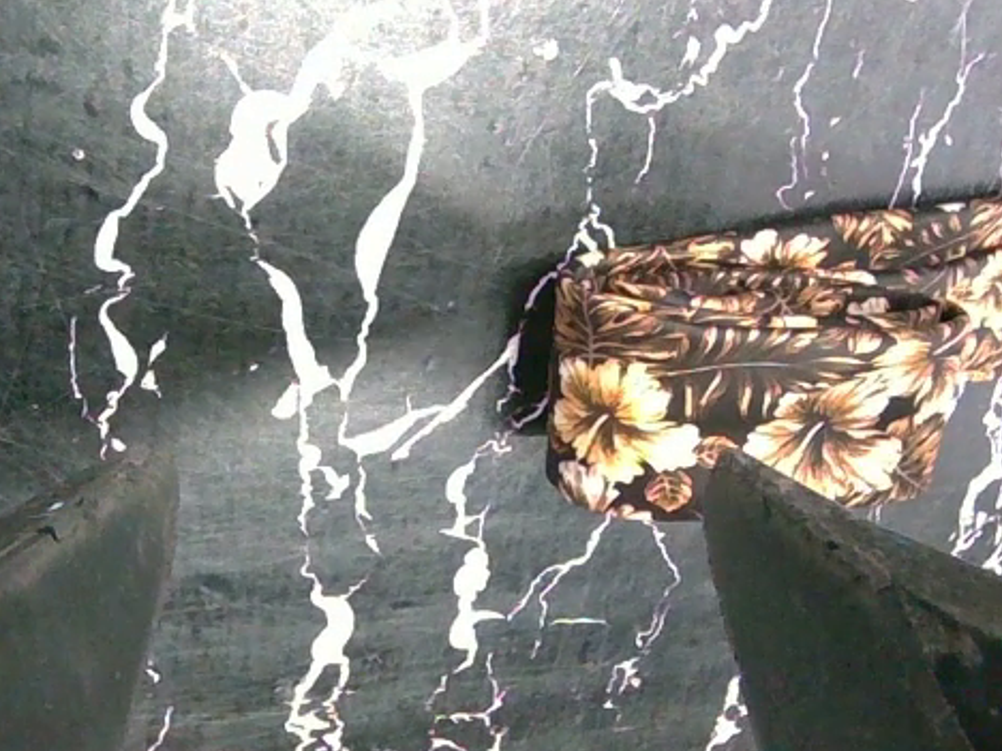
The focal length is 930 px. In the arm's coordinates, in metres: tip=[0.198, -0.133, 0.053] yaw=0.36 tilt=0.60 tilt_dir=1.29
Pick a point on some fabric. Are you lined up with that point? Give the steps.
Fabric: at (786, 345)
Going straight down, the gripper lands at: (361, 369)
Gap right in the image ≈ 0.068 m
Gap up in the image ≈ 0.012 m
Image right, in the arm's axes = (cos(yaw), sin(yaw)) = (cos(0.36), sin(0.36)) = (0.936, 0.352)
Image up, in the arm's axes = (-sin(yaw), cos(yaw)) = (-0.352, 0.936)
Move = gap right × image right + gap up × image up = 0.068 × (0.936, 0.352) + 0.012 × (-0.352, 0.936) = (0.059, 0.035) m
Goal = tip + move = (0.198, -0.133) + (0.059, 0.035) = (0.257, -0.098) m
Distance to move = √(0.059² + 0.035²) = 0.069 m
Lined up (within 0.02 m)? 0.069 ≥ 0.02, so no
